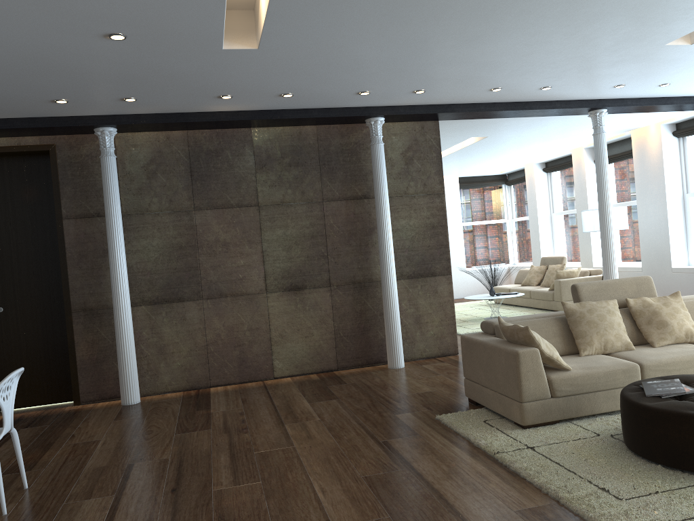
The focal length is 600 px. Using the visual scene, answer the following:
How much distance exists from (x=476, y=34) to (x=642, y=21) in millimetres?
1316

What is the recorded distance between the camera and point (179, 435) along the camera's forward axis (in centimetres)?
499

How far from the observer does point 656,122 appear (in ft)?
31.1

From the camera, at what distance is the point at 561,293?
1032 centimetres

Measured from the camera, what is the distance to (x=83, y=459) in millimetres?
4559

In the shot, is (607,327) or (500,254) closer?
(607,327)

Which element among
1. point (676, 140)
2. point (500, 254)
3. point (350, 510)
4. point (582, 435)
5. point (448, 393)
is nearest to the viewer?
point (350, 510)

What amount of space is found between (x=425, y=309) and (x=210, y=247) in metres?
2.67

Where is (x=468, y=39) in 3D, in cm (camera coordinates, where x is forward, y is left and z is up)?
(479, -97, 176)

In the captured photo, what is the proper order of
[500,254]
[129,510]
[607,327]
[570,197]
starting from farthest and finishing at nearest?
1. [500,254]
2. [570,197]
3. [607,327]
4. [129,510]

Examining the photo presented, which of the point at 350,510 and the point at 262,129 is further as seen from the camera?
the point at 262,129

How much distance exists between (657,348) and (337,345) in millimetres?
3453

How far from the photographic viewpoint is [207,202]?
22.2 ft

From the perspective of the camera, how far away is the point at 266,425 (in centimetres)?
505

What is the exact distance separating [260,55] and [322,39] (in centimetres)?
55

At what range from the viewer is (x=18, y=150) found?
633cm

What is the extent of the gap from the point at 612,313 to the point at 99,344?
5138 millimetres

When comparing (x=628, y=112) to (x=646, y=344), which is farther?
(x=628, y=112)

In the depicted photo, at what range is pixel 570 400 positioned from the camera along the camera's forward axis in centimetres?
436

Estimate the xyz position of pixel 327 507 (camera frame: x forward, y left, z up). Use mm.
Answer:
(3320, 107, -1361)

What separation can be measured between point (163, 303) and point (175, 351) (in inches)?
21.7

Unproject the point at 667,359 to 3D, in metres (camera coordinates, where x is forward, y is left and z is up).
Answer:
(4.57, -2.43, -0.75)

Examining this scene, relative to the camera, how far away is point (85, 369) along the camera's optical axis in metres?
6.47
